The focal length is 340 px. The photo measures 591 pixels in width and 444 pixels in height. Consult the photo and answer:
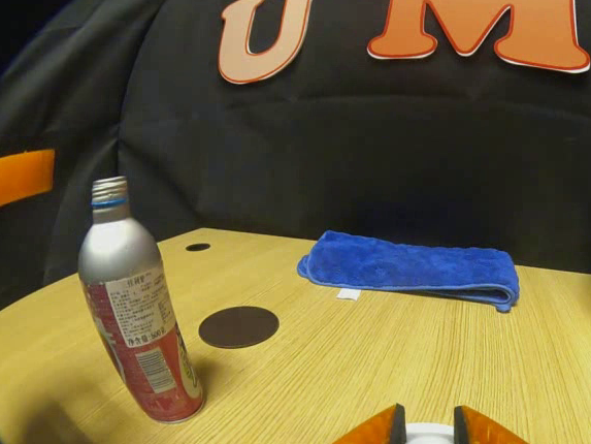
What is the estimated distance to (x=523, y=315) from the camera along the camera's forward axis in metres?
0.316

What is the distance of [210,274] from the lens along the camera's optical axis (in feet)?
1.837

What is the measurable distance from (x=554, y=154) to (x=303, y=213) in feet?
1.567

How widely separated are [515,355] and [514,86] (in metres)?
0.438

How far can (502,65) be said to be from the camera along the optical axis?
0.386 metres

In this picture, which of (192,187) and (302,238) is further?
(192,187)

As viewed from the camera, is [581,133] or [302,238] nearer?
[581,133]

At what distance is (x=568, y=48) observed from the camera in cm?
31.1

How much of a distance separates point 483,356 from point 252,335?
25.1 centimetres

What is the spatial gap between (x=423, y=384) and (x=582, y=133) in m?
0.463

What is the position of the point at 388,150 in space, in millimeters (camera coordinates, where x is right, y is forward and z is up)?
(150, 538, 141)

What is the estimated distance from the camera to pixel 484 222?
1.563 ft

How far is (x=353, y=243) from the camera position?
0.544 m

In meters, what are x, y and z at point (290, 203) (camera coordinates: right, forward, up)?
(-0.012, 0.686, 0.042)

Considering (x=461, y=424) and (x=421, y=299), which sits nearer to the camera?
(x=461, y=424)

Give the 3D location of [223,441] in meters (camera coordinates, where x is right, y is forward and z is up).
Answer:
(-0.075, 0.199, -0.177)

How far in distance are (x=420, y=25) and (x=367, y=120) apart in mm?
216

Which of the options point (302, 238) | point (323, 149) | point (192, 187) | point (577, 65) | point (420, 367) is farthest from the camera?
point (192, 187)

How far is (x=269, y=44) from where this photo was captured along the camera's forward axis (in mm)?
602

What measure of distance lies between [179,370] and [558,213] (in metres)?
0.552

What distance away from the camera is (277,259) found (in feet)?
1.974

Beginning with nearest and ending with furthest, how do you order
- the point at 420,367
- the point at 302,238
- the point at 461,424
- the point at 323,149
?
the point at 461,424 → the point at 420,367 → the point at 323,149 → the point at 302,238

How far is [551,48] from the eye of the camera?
0.329m
